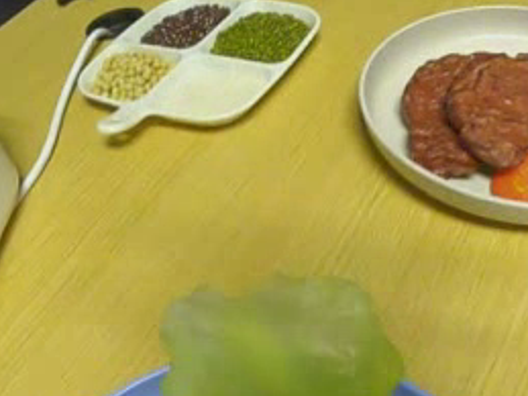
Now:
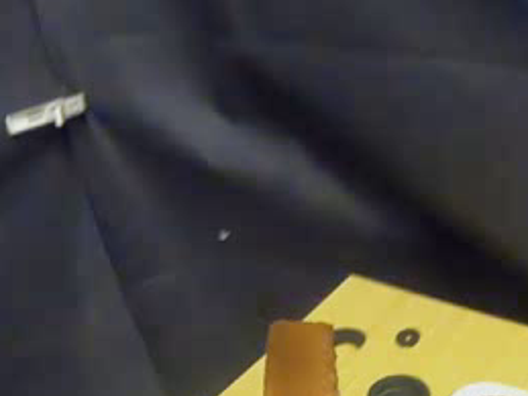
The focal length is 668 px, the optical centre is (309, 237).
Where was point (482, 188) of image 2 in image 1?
out of view
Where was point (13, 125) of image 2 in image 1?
out of view
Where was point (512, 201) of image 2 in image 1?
out of view
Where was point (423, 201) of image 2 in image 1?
out of view
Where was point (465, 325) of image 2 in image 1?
out of view
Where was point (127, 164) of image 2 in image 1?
out of view
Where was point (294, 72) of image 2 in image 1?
out of view
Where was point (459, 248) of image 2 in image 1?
out of view
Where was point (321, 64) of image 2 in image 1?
out of view
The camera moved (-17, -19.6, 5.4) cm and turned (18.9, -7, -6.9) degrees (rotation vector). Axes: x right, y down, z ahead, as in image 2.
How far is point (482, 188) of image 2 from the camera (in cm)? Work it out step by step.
Match in image 1: out of view, so can't triangulate
Depth by eye ~ 63.5 cm
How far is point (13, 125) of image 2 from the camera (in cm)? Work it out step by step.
Match in image 1: out of view, so can't triangulate
Depth by eye ~ 75.1 cm
